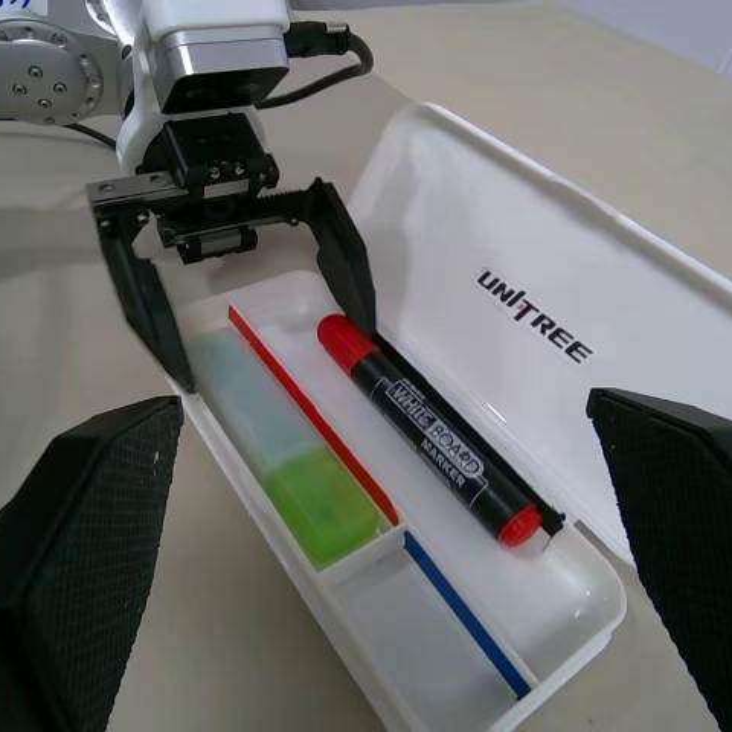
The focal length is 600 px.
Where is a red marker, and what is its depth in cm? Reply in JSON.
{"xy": [491, 496], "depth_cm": 21.0}
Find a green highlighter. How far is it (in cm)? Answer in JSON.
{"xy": [328, 511], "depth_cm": 21.0}
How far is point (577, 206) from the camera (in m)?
0.23
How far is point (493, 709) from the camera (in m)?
0.17
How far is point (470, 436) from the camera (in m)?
0.23
